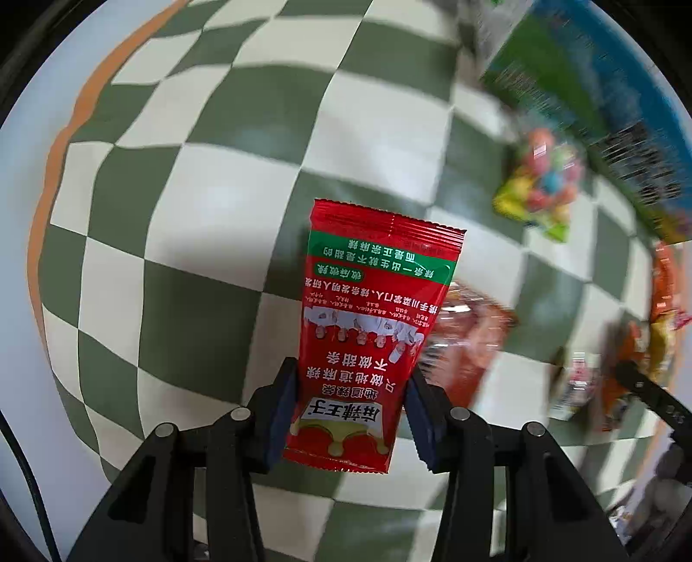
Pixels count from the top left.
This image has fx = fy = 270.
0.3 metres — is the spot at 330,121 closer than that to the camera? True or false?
true
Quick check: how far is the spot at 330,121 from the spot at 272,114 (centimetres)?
3.5 centimetres
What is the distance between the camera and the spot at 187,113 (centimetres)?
12.1 centimetres
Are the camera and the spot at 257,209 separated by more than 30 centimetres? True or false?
false
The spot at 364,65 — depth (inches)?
5.0 inches
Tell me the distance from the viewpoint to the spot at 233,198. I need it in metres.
0.128 metres
